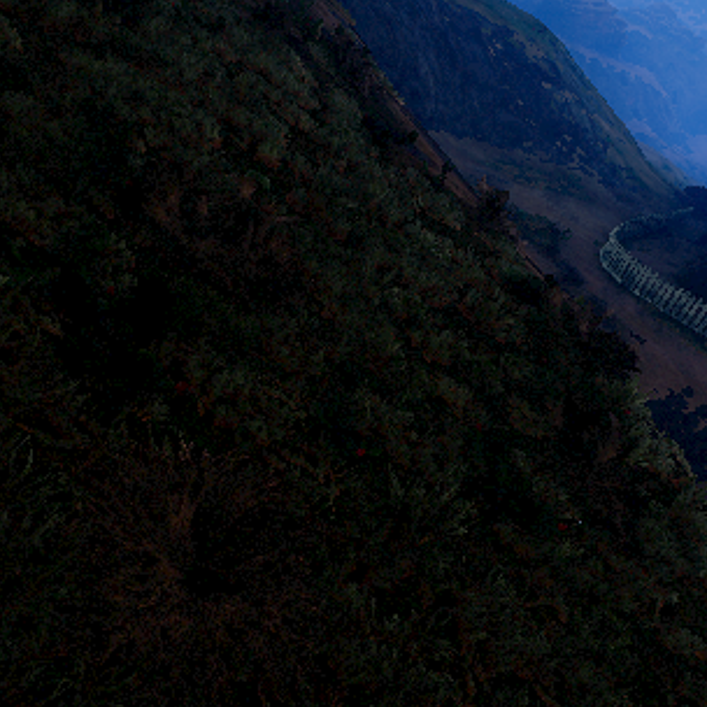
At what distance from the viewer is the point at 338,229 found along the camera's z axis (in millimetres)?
7242

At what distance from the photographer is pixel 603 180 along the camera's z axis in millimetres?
43233

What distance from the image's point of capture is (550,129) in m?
42.8

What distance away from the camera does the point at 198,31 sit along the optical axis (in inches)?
368

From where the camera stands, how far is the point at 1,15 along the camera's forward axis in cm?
616

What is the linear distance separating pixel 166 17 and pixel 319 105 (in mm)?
2339

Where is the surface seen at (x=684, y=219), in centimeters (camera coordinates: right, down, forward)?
(1814, -702, 4327)

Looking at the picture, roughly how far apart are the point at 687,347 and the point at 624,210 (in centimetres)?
1814

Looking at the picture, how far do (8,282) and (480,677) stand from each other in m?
3.06

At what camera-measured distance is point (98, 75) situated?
256 inches

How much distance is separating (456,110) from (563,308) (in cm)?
3306

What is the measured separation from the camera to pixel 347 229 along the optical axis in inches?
286

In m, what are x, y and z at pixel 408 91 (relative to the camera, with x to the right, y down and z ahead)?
(2.40, -11.73, 36.57)

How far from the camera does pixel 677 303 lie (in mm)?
25947

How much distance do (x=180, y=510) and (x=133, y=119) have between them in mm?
4408

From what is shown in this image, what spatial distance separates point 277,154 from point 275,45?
468 centimetres

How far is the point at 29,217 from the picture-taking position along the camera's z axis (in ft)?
13.9

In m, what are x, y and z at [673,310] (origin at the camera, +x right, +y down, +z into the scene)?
(10.74, -1.28, 26.05)
